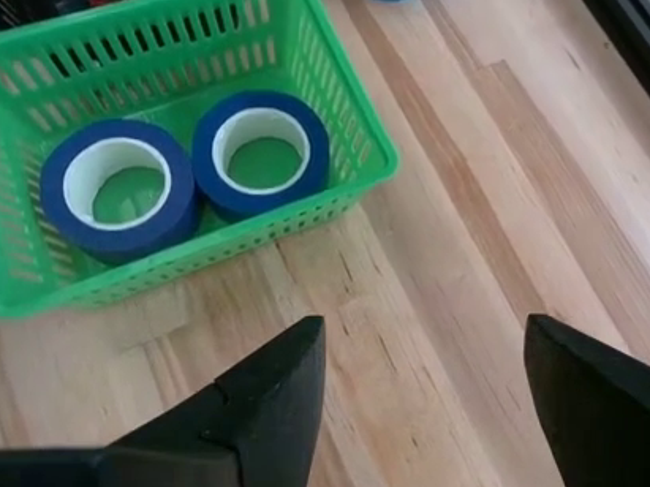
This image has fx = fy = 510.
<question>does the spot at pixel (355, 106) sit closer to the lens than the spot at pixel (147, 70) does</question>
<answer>Yes.</answer>
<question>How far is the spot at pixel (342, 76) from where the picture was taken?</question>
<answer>About 21.6 centimetres.</answer>
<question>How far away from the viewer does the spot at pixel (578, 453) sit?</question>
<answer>Somewhere near 7.9 centimetres.</answer>
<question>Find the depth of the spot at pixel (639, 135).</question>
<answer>Close to 27.0 centimetres.</answer>
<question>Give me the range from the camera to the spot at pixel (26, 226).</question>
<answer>Maybe 21.7 centimetres.</answer>
